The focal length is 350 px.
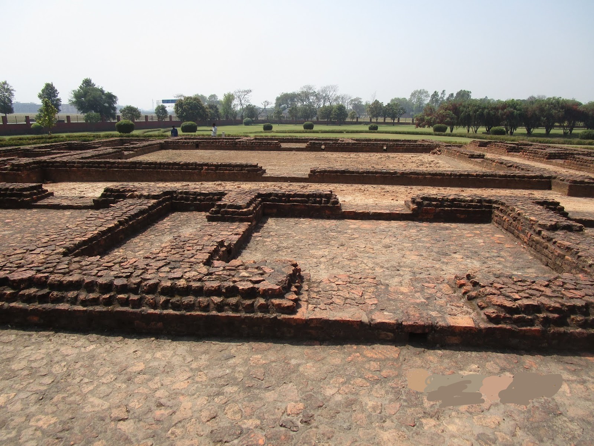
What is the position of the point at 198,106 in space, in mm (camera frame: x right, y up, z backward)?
(-13694, 16179, -49000)

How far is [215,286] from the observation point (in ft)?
10.4

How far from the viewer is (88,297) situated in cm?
317

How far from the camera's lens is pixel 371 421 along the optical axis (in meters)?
2.21

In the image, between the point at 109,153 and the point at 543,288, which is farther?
the point at 109,153

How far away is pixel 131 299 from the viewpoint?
3.12 metres

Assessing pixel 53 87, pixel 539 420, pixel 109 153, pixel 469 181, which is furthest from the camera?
pixel 53 87

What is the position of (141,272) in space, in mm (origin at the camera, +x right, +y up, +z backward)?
(-1493, -480, -3377)

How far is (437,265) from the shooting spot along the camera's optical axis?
4.52 meters

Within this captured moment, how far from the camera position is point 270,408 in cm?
230

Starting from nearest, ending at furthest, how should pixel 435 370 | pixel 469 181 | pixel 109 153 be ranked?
1. pixel 435 370
2. pixel 469 181
3. pixel 109 153

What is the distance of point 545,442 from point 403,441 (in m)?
0.84

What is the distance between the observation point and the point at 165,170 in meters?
10.7

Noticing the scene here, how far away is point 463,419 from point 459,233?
13.7 feet

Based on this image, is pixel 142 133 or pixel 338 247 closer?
pixel 338 247

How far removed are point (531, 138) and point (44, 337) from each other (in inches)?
1218

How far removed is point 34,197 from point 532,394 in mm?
8865

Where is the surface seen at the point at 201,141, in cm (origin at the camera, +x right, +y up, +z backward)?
(-528, 447, -1934)

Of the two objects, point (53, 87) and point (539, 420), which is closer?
point (539, 420)

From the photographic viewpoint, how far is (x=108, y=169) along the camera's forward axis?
427 inches

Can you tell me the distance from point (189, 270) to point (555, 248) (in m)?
4.58

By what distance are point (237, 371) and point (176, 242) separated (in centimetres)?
225

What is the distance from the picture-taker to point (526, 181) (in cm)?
1005
